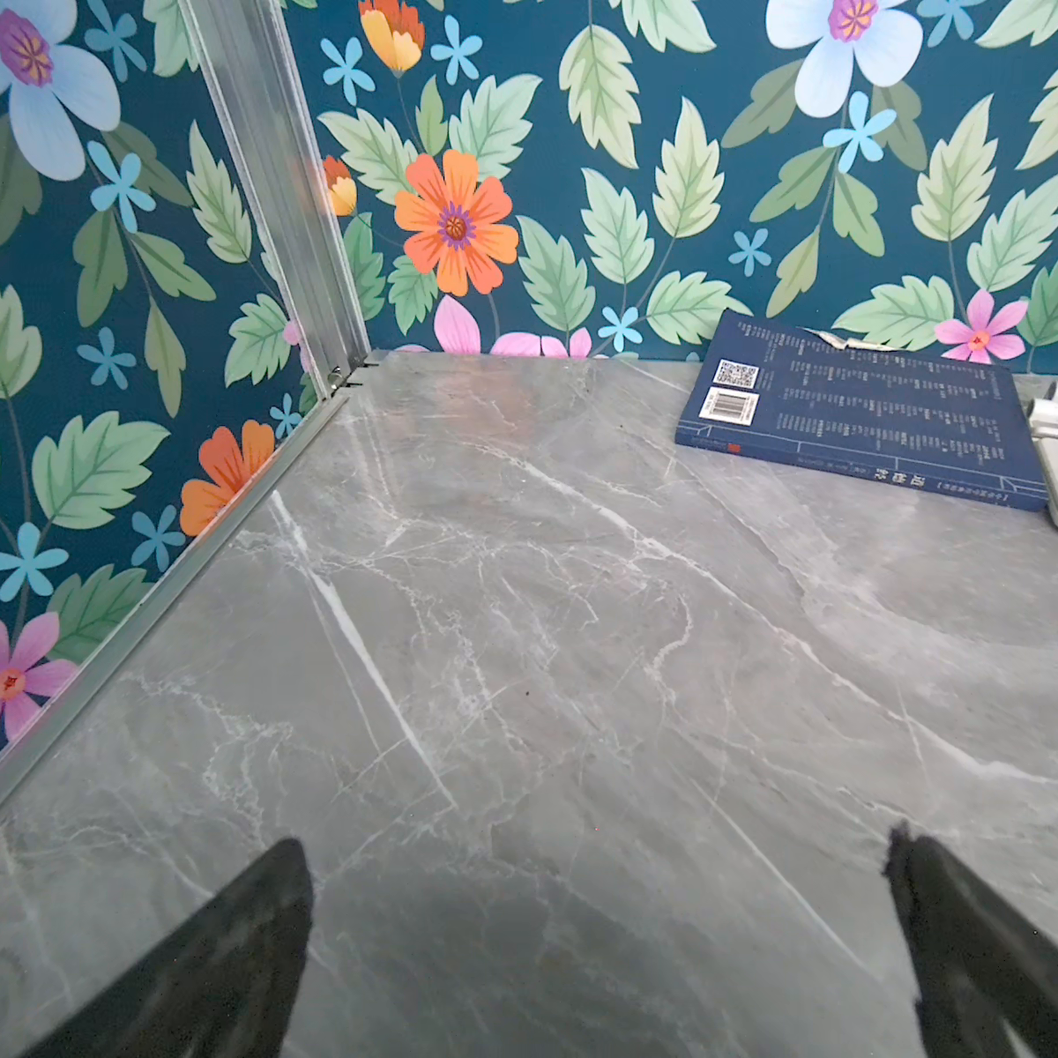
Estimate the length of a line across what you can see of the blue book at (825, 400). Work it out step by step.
Physical size ≈ 18.5 cm
Opposite edges: (699, 376), (1031, 441)
Apparent size = √((1031 − 699)² + (441 − 376)²) = 338 px
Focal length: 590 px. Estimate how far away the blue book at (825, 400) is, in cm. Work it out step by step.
Depth = focal length × physical size / apparent size = 590 × 18.5 / 338 = 32.3 cm
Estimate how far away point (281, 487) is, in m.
0.318
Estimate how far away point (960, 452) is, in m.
0.310
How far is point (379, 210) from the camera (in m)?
0.418
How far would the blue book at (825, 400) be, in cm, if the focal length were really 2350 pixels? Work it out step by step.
Depth = focal length × physical size / apparent size = 2350 × 18.5 / 338 = 128.6 cm
